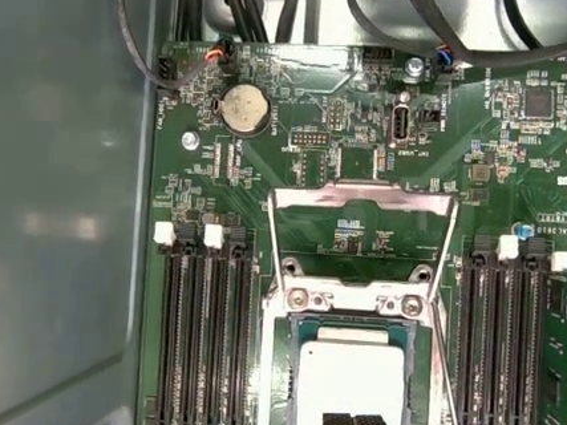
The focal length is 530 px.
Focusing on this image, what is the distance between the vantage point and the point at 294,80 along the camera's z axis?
22.6 cm

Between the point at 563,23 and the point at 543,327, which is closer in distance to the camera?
the point at 543,327

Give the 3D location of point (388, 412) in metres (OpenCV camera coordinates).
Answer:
(0.042, 0.079, 0.205)

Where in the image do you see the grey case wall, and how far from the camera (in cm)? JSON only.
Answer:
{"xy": [23, 153], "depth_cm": 14.8}

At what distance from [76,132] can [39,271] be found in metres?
0.047

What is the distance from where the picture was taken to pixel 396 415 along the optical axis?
0.206m

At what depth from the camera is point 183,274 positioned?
0.225 metres

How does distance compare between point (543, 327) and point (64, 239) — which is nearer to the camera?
point (64, 239)

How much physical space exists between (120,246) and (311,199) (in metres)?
0.079

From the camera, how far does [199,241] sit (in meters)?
0.217

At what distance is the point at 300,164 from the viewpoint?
224 mm

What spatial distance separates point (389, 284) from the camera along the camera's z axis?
207mm

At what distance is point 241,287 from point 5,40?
0.410 feet

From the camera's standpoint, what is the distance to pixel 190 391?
22.3cm

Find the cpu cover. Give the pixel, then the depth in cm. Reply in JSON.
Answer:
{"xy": [363, 202], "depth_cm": 21.9}

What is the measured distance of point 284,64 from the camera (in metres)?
0.227

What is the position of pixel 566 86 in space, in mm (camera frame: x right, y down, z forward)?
(118, -52, 211)

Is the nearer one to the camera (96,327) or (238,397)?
(96,327)

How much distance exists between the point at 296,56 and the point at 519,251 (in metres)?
0.122
